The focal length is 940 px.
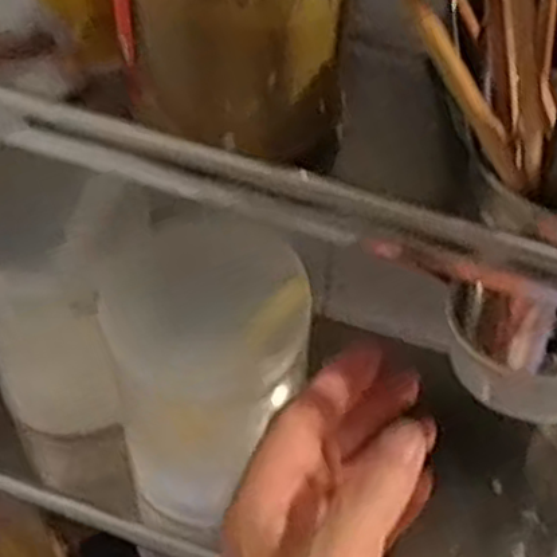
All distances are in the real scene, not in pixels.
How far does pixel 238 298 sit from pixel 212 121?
9.4 cm

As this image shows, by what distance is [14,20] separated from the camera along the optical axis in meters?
0.340

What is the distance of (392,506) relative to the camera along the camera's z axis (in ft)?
1.014

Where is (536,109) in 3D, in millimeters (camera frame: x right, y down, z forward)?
(86, -56, 308)

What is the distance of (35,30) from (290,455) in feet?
0.587

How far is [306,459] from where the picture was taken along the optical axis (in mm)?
347

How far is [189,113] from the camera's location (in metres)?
0.323

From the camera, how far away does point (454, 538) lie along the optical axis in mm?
548

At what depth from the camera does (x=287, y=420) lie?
13.76 inches

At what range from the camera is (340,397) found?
0.357 metres

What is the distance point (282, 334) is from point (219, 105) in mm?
107

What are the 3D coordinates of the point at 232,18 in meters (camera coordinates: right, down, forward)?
(-0.013, -0.077, 0.279)

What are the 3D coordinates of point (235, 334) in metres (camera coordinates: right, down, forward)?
(-0.017, 0.023, 0.386)

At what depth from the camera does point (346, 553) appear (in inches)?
11.81

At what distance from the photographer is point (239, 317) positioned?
1.283 feet
